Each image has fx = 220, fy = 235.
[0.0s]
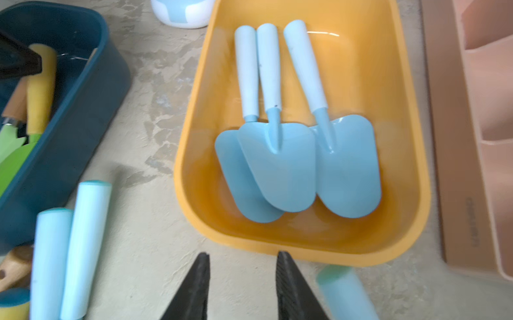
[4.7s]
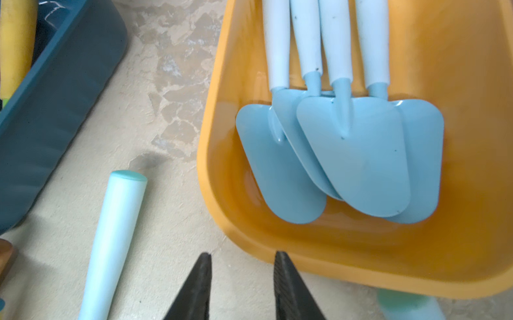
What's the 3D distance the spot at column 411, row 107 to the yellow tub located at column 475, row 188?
0.062 m
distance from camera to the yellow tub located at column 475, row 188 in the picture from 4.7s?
0.137 m
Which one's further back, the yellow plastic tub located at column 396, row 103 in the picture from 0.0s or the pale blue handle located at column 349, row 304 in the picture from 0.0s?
the yellow plastic tub
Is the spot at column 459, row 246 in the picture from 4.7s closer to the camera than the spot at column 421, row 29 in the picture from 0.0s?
yes
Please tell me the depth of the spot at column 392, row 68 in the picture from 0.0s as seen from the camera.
0.186 m
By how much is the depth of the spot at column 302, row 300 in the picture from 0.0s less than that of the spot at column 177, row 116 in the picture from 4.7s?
0.122 m
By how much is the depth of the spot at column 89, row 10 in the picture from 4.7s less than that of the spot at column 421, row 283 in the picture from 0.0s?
0.036 m
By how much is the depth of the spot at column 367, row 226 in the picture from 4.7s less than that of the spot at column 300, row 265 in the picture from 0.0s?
0.026 m
